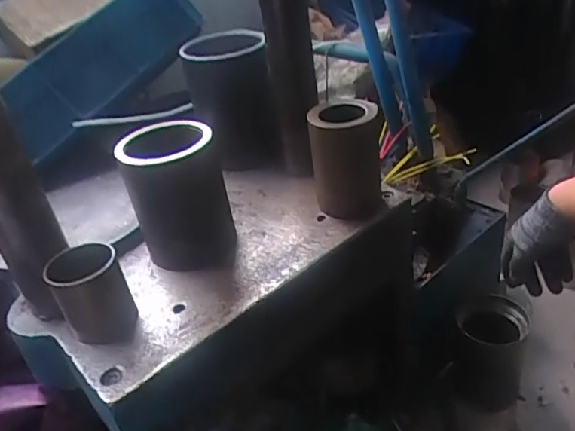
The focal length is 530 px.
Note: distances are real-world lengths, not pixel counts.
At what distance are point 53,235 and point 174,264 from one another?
144mm

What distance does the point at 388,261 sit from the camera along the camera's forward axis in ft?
2.44

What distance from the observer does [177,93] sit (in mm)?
1037

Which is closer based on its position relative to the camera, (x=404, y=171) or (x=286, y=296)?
(x=286, y=296)

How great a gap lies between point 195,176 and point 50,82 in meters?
0.39

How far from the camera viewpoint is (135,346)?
0.56 m

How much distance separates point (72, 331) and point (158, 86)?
1.882 feet

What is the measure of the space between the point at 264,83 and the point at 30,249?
1.169 feet

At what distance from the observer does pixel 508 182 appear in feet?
4.45

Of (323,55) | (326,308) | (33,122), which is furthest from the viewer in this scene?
(323,55)

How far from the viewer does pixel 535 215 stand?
66.4cm

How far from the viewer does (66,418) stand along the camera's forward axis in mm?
845

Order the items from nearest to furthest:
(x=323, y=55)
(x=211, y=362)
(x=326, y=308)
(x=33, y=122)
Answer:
(x=211, y=362)
(x=326, y=308)
(x=33, y=122)
(x=323, y=55)

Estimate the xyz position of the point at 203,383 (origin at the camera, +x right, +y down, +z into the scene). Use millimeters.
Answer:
(-93, 186, 592)

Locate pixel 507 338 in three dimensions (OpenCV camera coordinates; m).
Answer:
(0.360, 0.202, 0.846)

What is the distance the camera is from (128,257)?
2.259 feet

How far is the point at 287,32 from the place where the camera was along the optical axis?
721 millimetres

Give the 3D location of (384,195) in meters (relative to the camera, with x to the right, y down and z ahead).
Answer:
(0.138, -0.028, 0.744)

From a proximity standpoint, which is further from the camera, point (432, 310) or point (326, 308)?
point (432, 310)

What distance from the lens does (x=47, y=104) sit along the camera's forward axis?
82.8 centimetres

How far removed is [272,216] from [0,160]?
32.9 centimetres

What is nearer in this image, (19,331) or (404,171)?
(19,331)

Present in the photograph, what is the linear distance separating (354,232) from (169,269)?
237 mm
